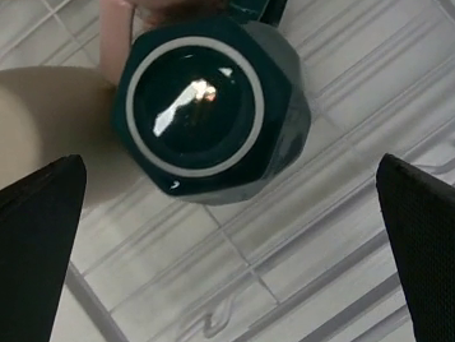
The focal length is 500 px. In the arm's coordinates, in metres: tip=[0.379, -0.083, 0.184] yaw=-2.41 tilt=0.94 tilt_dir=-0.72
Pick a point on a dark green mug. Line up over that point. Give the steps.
Dark green mug: pixel (212, 115)
Going straight down, the gripper lands at: (234, 155)
Error right in the picture ~ -0.007 m
Error up in the picture ~ 0.013 m
Picture right, in the arm's axes = (cos(yaw), sin(yaw)) = (cos(-2.41), sin(-2.41)) = (-0.744, -0.668)
Picture up, in the arm's axes = (-sin(yaw), cos(yaw)) = (0.668, -0.744)
Move = error right * picture right + error up * picture up = -0.007 * (-0.744, -0.668) + 0.013 * (0.668, -0.744) = (0.014, -0.005) m
Goal = tip + move = (0.379, -0.083) + (0.014, -0.005) = (0.393, -0.088) m
Length of the move = sqrt(0.014**2 + (-0.005)**2) = 0.015 m
Lined up to begin with (within 0.02 m)? 0.015 < 0.02, so yes
